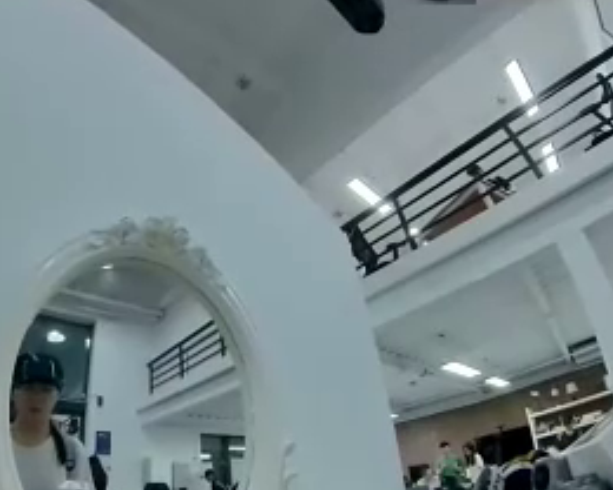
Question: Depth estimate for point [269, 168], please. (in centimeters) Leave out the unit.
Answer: 137.1

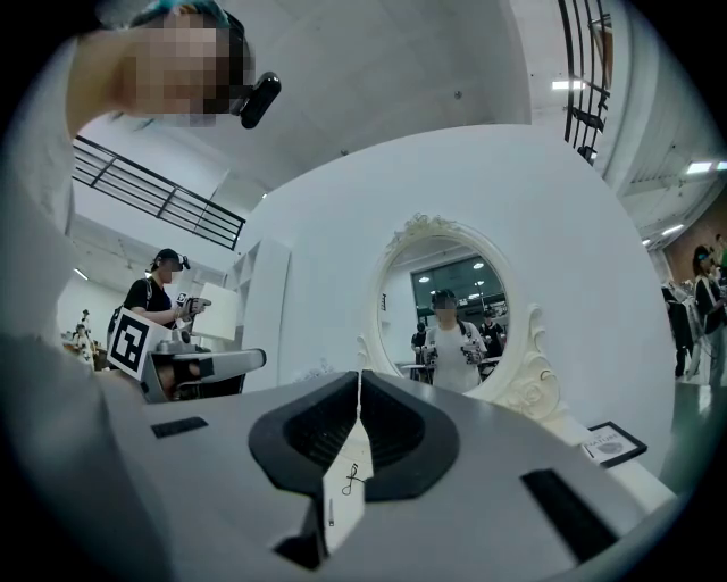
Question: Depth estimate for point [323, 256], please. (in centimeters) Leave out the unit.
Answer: 100.4

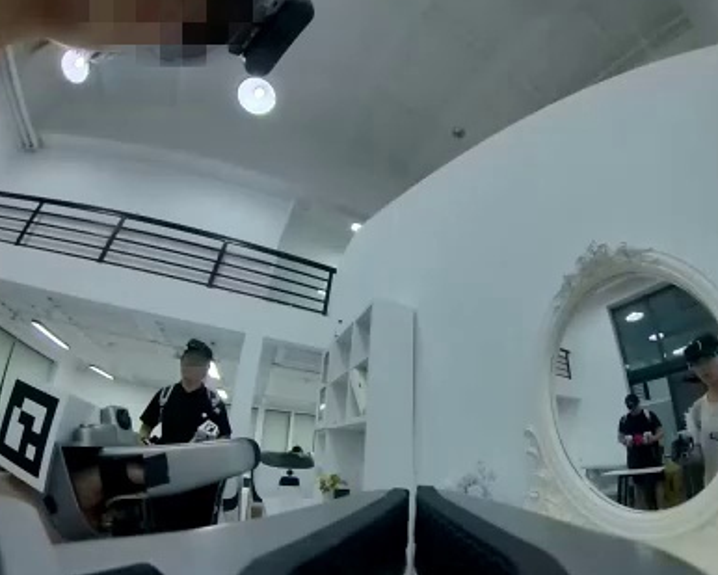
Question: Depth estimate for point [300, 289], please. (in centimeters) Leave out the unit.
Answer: 391.7

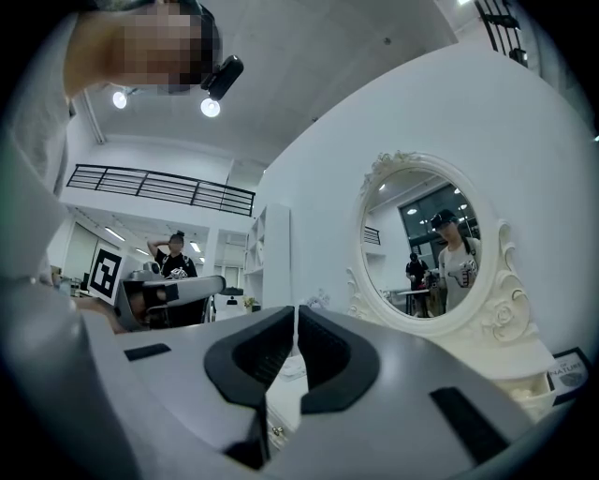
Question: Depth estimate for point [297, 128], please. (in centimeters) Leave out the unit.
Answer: 376.8

